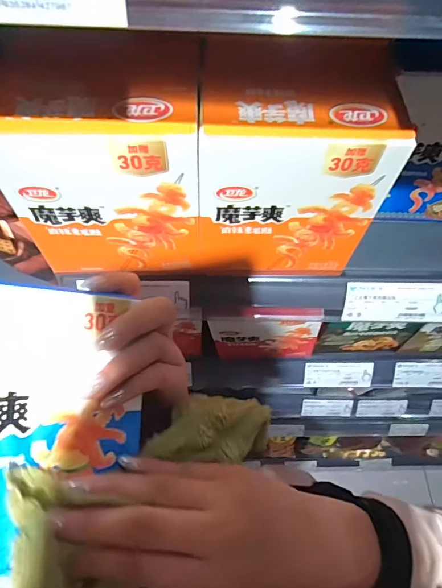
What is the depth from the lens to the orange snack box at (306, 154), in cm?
29.6
